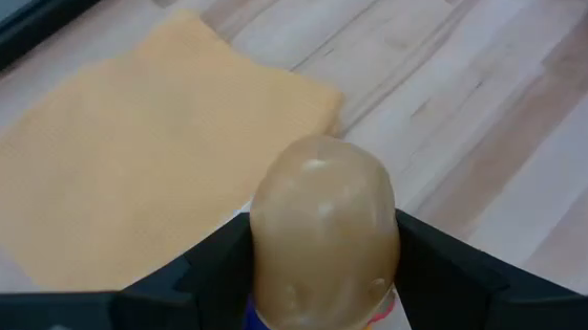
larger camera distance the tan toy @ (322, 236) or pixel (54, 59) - pixel (54, 59)
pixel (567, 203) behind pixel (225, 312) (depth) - 18 centimeters
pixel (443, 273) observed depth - 7 centimeters
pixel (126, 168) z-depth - 23 centimeters
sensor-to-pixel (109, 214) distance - 23 centimeters
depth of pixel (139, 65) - 26 centimeters
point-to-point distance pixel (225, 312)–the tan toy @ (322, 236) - 3 centimeters
